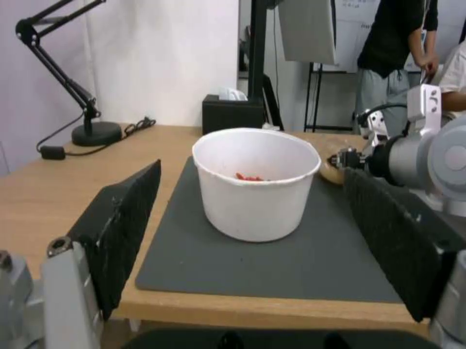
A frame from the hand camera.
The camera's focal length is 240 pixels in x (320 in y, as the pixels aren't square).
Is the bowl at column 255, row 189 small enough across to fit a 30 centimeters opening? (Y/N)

Y

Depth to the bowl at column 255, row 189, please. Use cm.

approx. 33.4 centimeters

